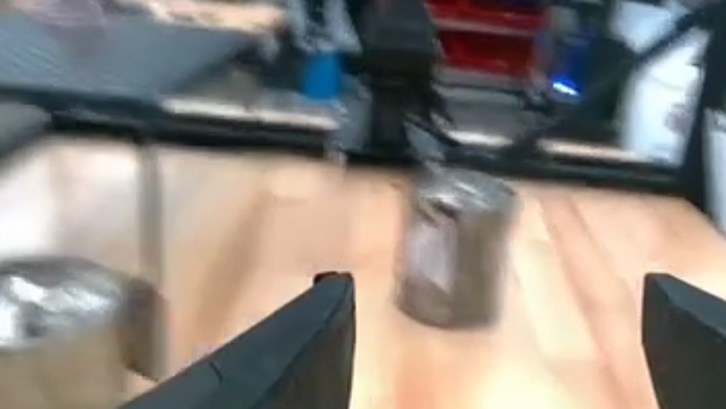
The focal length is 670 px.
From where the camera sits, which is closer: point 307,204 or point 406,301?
point 406,301

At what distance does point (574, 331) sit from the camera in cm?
46.2

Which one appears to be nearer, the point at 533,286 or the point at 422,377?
the point at 422,377

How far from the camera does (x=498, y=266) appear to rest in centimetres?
45.0

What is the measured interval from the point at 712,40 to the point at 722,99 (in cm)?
6.9

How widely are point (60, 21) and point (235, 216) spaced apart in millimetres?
240

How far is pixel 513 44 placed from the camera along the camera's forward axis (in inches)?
184.48

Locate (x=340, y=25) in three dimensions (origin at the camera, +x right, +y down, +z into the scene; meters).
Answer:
(-0.113, -0.981, 3.675)

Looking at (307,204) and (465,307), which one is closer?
(465,307)

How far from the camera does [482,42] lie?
15.410ft

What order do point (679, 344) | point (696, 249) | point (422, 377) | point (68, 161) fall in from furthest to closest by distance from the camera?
point (68, 161), point (696, 249), point (422, 377), point (679, 344)

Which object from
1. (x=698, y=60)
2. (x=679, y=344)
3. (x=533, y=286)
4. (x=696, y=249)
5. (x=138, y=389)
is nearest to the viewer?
(x=679, y=344)

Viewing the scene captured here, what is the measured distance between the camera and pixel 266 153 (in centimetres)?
77.4

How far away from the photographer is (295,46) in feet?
8.294

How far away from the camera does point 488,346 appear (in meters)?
0.439

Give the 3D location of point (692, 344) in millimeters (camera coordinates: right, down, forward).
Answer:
(44, 19, 84)

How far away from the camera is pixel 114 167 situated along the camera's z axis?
695mm

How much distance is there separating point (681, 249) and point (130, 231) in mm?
495

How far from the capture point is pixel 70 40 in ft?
1.829

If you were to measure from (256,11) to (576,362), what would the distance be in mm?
2175

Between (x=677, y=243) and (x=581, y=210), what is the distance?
105 millimetres

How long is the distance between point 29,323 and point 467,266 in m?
0.254

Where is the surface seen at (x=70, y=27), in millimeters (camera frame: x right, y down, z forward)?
(-254, -156, 615)
